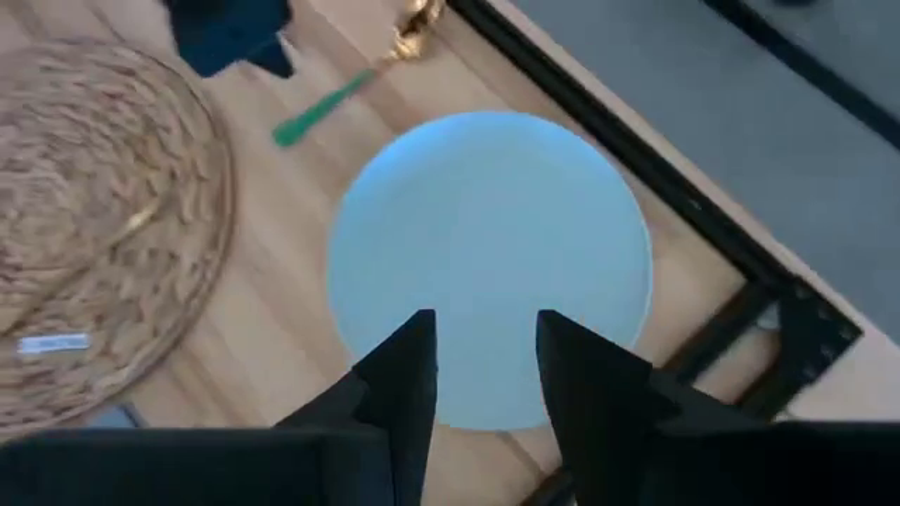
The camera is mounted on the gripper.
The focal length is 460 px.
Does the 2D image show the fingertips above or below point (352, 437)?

Above.

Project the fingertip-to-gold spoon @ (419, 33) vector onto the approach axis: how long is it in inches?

15 inches.

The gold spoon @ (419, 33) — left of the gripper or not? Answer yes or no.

Yes.

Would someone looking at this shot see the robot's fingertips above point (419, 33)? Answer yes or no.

No.

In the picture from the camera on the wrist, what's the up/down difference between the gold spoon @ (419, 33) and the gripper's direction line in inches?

Up: 4 inches.

